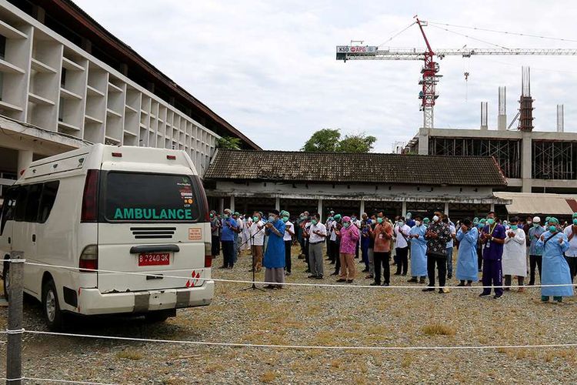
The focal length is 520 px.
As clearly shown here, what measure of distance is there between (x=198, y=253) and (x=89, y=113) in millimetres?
17935

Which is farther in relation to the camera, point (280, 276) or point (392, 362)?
point (280, 276)

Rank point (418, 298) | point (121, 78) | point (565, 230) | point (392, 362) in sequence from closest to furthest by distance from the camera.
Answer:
point (392, 362) → point (418, 298) → point (565, 230) → point (121, 78)

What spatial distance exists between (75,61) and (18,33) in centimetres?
473

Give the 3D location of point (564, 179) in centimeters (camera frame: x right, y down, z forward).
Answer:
(2772, -135, 5203)

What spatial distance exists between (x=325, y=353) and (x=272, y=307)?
3333 mm

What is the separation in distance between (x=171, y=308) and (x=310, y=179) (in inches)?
1239

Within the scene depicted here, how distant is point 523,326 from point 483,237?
3583 mm

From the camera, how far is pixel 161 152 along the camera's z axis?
7418 millimetres

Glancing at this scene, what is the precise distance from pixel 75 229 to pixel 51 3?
1554 centimetres

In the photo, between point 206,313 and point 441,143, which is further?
point 441,143

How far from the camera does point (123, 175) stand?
6.95m

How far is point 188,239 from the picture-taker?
289 inches

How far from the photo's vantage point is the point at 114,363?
6.15 m

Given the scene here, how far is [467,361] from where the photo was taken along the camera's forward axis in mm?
6699

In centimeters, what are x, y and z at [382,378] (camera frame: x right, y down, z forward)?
(108, 213, 593)

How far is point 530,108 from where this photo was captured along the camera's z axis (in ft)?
172

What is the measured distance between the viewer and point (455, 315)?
32.0ft

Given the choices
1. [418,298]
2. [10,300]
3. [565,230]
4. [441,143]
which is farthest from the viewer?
[441,143]

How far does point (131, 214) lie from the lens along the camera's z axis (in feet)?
22.6

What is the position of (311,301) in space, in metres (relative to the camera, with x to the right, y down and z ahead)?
(0.48, 2.32, 11.03)

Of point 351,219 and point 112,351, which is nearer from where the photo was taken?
point 112,351

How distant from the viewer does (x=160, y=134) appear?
31109 mm
